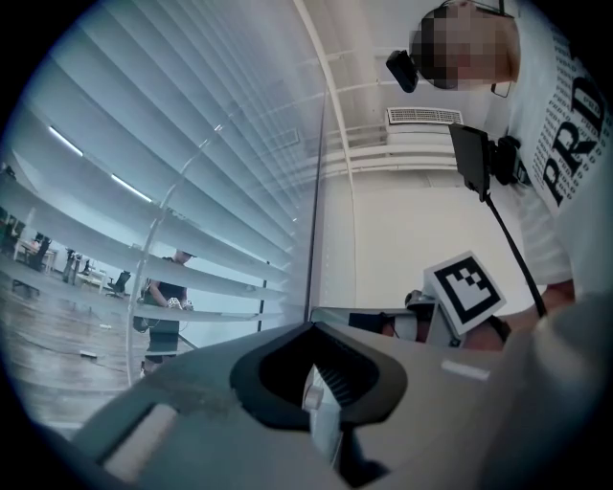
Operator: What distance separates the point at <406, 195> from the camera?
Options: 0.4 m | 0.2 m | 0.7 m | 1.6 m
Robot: 1.6 m
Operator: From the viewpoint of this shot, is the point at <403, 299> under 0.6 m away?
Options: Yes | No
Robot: No
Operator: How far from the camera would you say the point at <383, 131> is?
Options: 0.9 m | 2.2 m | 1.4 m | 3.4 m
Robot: 1.4 m
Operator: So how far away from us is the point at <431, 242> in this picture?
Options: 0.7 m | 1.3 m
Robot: 1.3 m
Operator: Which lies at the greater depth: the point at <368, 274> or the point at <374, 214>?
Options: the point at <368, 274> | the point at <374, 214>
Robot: the point at <374, 214>
